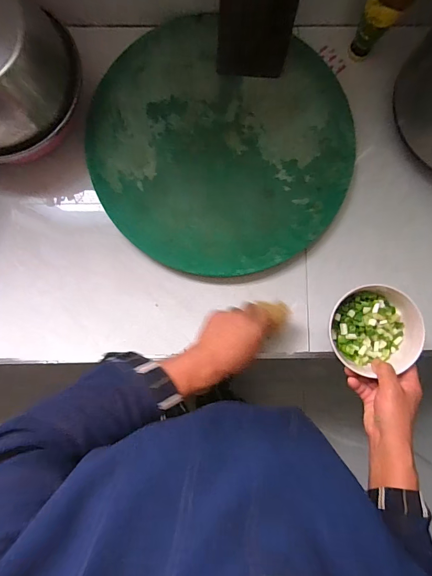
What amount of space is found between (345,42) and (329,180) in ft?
0.852

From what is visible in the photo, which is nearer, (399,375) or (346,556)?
(346,556)

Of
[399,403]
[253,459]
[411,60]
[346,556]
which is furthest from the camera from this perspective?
[411,60]

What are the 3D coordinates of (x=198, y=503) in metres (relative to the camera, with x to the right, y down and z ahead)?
(-0.012, 0.145, 0.237)

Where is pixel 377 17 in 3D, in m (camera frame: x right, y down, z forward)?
(0.244, -0.409, 0.531)

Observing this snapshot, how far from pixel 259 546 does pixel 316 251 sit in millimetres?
490

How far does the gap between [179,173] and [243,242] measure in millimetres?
158

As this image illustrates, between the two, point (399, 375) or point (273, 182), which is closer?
point (399, 375)

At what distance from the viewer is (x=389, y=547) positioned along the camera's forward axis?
261mm

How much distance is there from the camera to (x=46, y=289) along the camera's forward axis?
0.608 metres

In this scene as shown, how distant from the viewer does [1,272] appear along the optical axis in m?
0.606

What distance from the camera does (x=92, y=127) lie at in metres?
0.591

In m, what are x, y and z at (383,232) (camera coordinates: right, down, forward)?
(0.298, -0.099, 0.624)

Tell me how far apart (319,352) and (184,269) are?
273mm

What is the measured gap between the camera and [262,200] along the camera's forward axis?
0.583 m

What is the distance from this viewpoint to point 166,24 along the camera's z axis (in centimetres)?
60.7

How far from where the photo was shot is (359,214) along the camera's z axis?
0.621 m

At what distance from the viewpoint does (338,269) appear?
0.621 metres

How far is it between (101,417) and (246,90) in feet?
1.799

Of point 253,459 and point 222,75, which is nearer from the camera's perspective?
point 253,459

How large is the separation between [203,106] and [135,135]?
12.5cm

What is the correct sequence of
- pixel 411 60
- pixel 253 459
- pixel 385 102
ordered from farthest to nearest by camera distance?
pixel 385 102 > pixel 411 60 > pixel 253 459

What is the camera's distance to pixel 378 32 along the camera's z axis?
0.586 meters
